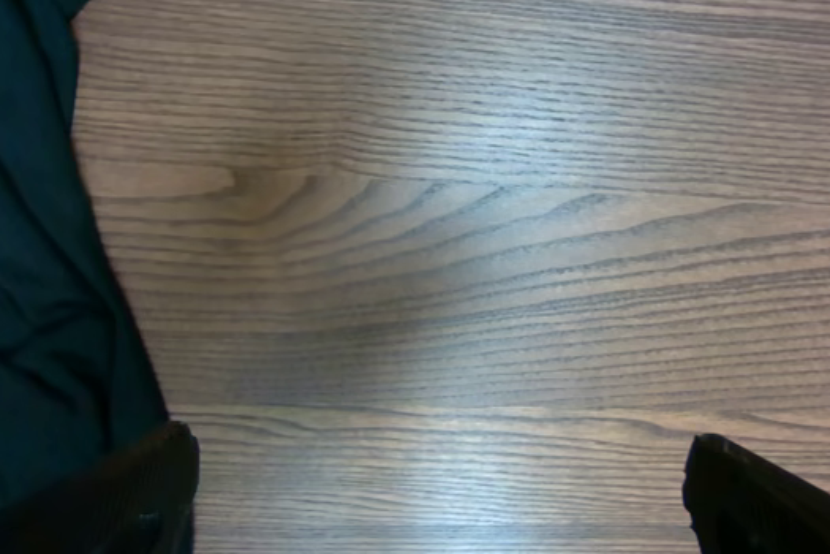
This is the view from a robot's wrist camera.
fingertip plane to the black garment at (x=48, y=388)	13 centimeters.
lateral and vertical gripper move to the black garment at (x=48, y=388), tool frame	Left: 19 centimeters / down: 9 centimeters.
